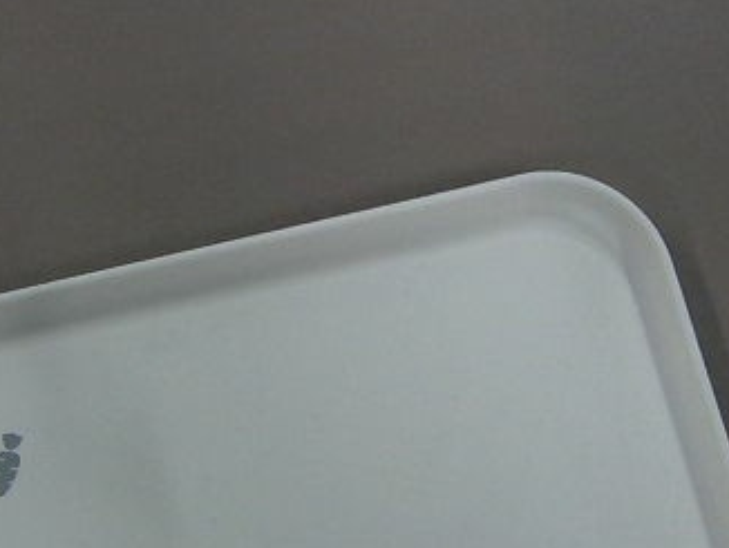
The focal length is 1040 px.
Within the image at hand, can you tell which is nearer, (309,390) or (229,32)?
(309,390)

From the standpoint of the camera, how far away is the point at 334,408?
0.971 ft

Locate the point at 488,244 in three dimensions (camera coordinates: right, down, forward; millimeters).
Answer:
(37, -9, 307)

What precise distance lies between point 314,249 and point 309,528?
79mm

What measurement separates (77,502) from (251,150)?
0.370 feet

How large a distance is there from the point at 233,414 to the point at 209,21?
121 millimetres

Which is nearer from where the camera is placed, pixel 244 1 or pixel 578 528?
pixel 578 528

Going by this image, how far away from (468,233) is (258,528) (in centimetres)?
10.4

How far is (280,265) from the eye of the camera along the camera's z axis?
30.3 cm

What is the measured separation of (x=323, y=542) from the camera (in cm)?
28.8

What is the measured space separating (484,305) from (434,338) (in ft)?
0.058

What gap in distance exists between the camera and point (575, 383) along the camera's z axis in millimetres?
300

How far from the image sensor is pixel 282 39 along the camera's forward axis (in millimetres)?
319

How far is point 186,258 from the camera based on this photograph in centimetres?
29.8

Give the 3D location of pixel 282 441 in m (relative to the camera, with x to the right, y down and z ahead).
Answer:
(-0.023, 0.047, 0.294)

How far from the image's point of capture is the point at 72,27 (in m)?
0.317

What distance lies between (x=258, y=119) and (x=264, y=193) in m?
0.023

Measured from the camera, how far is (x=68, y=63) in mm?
315

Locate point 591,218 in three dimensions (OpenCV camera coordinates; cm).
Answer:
(6.6, -1.6, 30.6)

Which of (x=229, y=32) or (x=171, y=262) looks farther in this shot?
(x=229, y=32)

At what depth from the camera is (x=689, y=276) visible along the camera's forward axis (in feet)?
1.014
